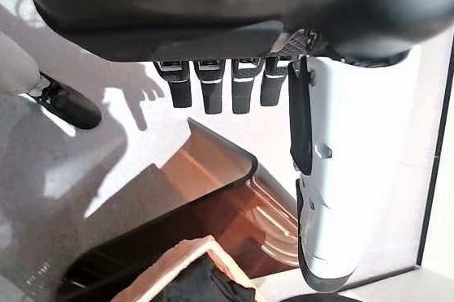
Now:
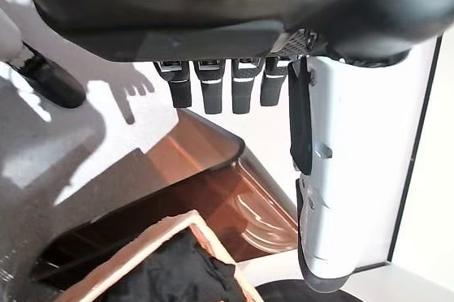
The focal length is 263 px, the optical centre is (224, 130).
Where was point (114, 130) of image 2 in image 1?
[129, 148]
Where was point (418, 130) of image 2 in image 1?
[441, 128]
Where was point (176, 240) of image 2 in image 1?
[194, 267]
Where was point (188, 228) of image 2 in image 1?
[206, 254]
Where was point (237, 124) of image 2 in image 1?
[251, 134]
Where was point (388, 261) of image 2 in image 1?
[417, 264]
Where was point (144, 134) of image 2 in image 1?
[158, 149]
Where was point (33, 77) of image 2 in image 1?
[51, 103]
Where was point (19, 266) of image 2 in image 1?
[45, 286]
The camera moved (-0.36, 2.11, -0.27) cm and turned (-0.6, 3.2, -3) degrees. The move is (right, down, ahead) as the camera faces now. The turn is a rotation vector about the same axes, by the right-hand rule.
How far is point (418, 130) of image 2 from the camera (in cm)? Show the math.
Same point in image 1: (441, 128)
Lens distortion: small
With the camera's turn undone = (441, 128) rotated by (0.6, -3.2, 3) degrees = (417, 136)
Parallax in y = 136 - 130 = 6 px, too small to triangulate
Estimated depth ≈ 131.0 cm
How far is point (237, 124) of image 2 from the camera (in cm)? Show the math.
Same point in image 1: (251, 134)
Lens distortion: small
With the camera's turn undone = (251, 134) rotated by (0.6, -3.2, 3) degrees = (236, 132)
Parallax in y = 132 - 124 = 8 px, too small to triangulate
Estimated depth ≈ 72.9 cm
